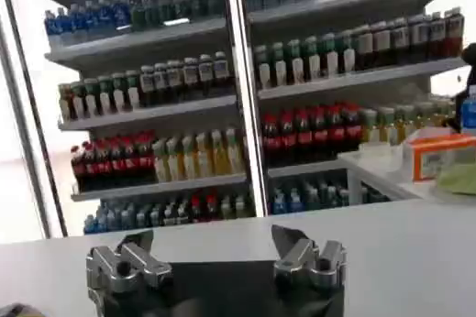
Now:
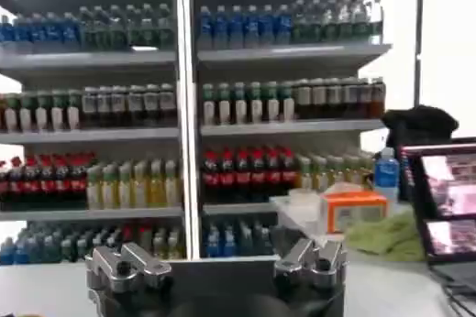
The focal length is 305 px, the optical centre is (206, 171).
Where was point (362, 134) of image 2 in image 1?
[432, 77]
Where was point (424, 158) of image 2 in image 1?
out of view
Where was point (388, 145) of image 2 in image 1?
[473, 83]
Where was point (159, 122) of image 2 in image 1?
[215, 91]
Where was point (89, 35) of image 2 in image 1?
[138, 14]
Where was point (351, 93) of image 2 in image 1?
[421, 33]
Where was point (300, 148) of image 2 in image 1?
[364, 101]
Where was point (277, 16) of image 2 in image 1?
out of view
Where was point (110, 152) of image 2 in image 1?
[171, 127]
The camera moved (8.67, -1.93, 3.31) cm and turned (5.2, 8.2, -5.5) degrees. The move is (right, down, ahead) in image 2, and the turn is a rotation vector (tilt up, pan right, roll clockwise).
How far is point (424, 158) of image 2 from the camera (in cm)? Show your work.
Same point in image 1: out of view, so can't triangulate
Depth by eye: about 59.9 cm
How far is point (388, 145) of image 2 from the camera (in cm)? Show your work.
Same point in image 1: (473, 83)
Lens distortion: small
Corrected for the turn = (473, 83) rotated by (-5.2, -8.2, 5.5) degrees = (405, 140)
Disparity in x = 405 - 388 = 17 px
Pixels from centre = 405 - 206 = 199 px
Depth = (focal length * move right - pixels from centre * move ahead) / disparity = (305 * 8.67 - 199 * 3.31) / 17 = (2644.35 - 658.69) / 17 = 1985.66 / 17 = 116.8 cm
